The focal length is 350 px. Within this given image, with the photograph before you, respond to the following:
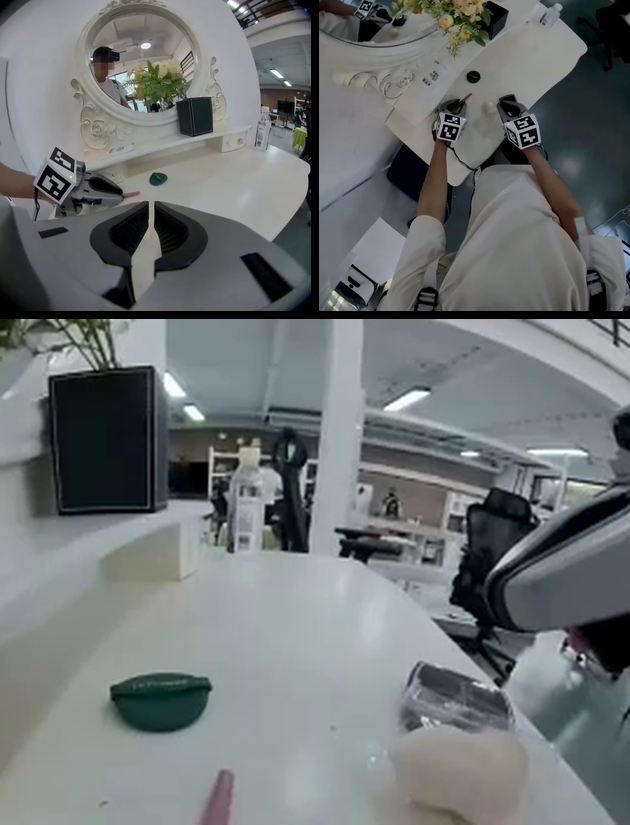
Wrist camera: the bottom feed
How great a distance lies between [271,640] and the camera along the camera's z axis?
0.945 ft

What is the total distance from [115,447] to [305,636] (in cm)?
22.1

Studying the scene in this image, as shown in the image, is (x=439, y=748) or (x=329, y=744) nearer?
(x=439, y=748)

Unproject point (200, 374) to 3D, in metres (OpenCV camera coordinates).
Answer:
(-1.186, -2.448, 4.189)

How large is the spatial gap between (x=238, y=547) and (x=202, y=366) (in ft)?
14.469

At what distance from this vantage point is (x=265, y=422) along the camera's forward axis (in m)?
4.988

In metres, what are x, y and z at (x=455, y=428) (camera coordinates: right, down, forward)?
(1.944, -1.989, 5.195)

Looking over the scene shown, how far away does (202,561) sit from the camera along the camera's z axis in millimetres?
515

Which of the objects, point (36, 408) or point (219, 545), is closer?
point (36, 408)

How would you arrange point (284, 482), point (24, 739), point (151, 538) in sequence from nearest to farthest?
1. point (24, 739)
2. point (151, 538)
3. point (284, 482)

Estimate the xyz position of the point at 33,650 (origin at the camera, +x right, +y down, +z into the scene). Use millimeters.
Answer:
(-198, 45, 198)

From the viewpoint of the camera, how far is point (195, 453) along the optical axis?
15.787 ft

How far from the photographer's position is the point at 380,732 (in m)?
0.192

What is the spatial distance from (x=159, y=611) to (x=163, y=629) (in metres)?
0.048

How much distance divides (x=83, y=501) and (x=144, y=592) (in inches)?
5.21

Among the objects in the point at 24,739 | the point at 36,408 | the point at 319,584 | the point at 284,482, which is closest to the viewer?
the point at 24,739

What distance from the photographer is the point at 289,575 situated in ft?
1.752

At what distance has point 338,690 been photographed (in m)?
0.229

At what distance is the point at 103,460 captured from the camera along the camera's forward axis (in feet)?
0.860

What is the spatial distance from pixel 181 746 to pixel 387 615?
0.317 m

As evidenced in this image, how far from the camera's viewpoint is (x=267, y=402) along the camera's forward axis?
15.841ft

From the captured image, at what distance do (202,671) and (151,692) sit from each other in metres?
0.057

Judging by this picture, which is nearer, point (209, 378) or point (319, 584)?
point (319, 584)
